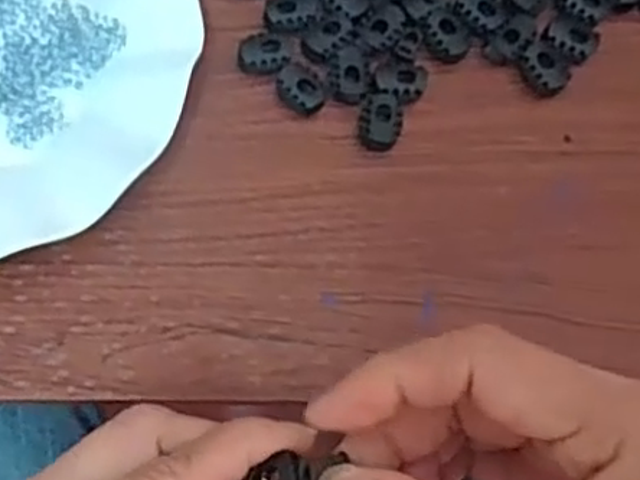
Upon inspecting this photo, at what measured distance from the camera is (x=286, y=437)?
9.65 inches

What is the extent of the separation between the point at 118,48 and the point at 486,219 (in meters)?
0.165

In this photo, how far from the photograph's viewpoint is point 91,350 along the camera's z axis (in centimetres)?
34.2

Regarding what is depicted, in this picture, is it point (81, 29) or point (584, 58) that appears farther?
point (584, 58)

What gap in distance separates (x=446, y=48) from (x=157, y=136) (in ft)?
0.422

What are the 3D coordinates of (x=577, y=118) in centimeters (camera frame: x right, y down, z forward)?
(10.4, -5.0, 40.1)

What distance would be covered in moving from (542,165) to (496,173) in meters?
0.019

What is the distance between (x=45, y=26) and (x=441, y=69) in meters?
0.169

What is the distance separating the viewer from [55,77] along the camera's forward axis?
1.187 feet

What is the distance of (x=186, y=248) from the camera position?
0.361 meters

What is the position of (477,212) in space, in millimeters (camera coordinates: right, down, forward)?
(62, -11, 382)

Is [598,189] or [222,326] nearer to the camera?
[222,326]

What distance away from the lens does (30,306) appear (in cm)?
34.3

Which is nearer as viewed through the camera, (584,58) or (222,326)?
(222,326)

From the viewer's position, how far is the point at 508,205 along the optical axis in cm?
38.4

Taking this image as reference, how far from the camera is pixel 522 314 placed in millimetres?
369

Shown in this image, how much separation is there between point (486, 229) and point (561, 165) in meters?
0.043

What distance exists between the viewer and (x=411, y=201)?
0.379m

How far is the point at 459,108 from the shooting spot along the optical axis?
0.398 m

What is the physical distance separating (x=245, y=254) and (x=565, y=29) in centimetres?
16.6

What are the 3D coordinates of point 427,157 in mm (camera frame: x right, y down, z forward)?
(42, -33, 387)
